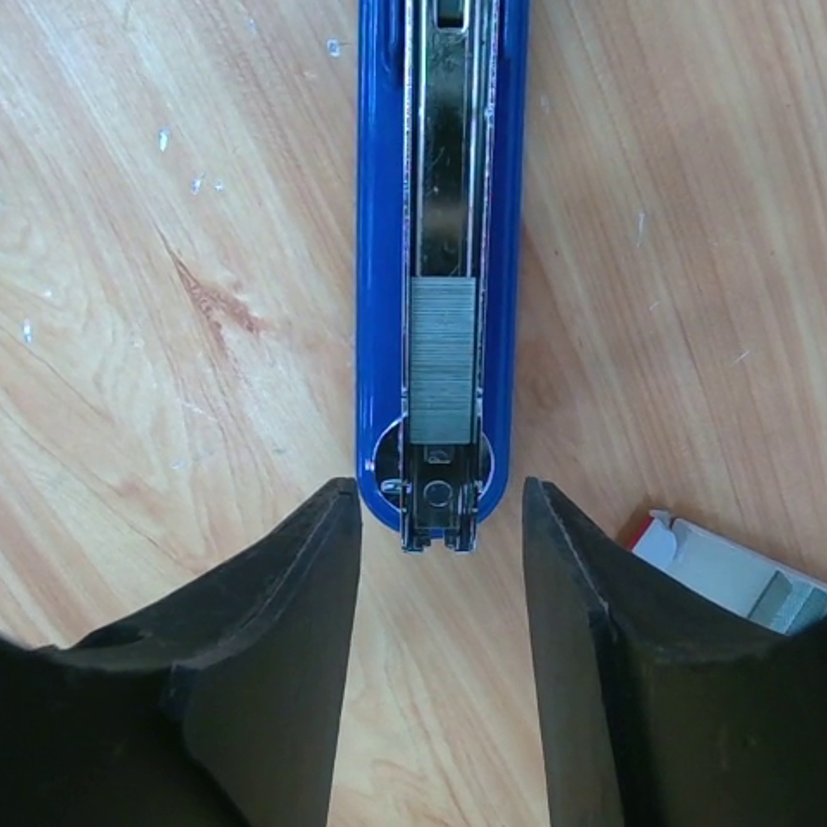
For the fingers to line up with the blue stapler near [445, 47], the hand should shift 0.7 centimeters to the right.
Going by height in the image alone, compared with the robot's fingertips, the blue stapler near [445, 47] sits higher.
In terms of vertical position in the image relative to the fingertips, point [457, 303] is further up.
